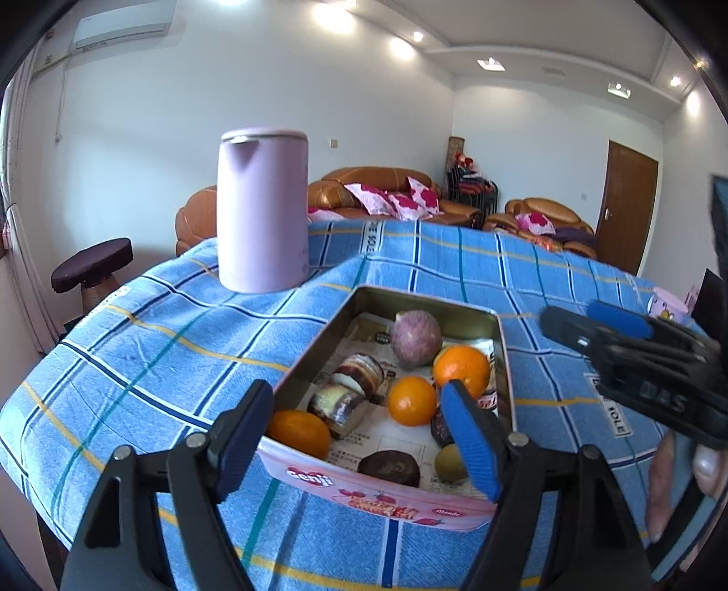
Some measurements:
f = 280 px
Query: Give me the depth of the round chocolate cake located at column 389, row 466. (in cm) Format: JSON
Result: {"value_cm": 13.9}
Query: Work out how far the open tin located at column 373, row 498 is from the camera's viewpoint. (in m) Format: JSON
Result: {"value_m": 0.120}
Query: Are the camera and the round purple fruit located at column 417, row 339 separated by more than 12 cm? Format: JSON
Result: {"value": true}
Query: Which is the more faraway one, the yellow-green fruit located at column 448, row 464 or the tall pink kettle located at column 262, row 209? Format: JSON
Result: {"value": "tall pink kettle"}
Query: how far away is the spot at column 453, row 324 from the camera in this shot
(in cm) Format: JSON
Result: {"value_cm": 27.7}
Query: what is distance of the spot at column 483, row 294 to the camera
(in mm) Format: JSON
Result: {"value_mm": 380}
